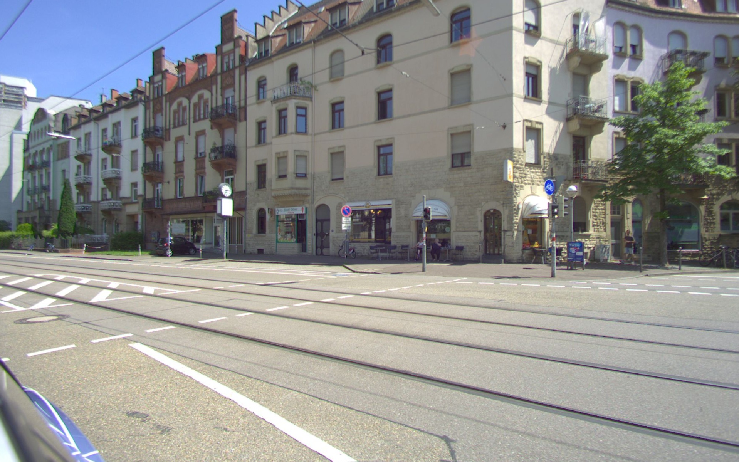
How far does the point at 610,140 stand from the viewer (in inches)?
904

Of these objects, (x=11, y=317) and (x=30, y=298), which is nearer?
(x=11, y=317)

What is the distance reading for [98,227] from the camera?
4682 centimetres

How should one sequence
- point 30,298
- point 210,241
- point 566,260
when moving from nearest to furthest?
point 30,298 < point 566,260 < point 210,241

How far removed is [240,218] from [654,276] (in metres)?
27.9

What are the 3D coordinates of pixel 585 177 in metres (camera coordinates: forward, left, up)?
(21.96, -12.25, 2.92)

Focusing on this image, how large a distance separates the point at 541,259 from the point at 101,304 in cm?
1939

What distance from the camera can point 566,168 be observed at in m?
21.7

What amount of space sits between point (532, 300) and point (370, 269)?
1109cm

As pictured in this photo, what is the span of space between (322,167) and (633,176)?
19521 mm

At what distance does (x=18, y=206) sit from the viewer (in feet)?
219

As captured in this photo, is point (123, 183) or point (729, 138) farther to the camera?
point (123, 183)

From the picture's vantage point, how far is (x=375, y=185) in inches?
966

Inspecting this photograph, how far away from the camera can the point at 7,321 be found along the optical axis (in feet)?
22.7

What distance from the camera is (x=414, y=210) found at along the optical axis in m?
23.0

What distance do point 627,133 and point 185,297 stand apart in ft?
70.9

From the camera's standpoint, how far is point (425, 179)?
22652 millimetres

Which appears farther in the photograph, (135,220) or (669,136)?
(135,220)

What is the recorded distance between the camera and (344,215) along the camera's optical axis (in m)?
25.9

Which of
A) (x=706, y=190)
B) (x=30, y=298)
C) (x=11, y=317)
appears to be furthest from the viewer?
(x=706, y=190)

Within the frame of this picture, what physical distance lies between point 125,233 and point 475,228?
39192 millimetres

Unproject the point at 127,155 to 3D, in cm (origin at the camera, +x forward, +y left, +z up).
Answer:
(4285, 2730, 832)

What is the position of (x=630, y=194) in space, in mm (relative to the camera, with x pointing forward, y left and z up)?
(19309, -12980, 1746)
